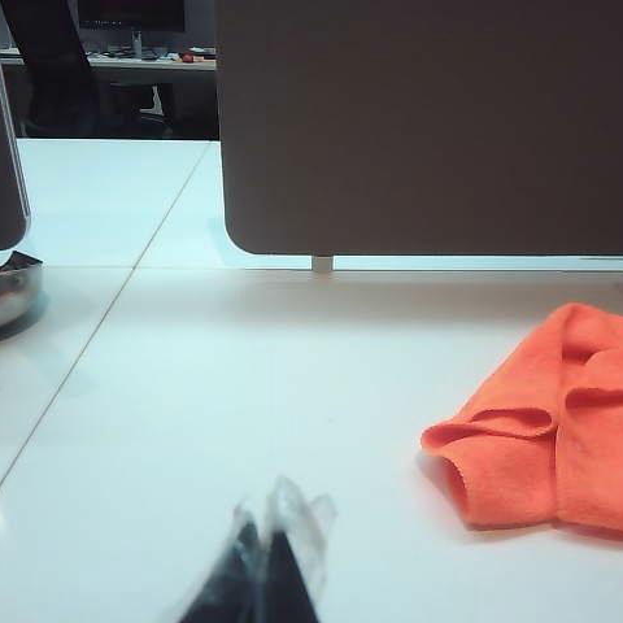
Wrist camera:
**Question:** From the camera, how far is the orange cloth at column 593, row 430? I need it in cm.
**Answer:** 37.3

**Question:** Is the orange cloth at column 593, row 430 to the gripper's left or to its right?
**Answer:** right

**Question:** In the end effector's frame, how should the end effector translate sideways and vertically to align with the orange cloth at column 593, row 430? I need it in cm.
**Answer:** 18.0 to the right, 16.6 down

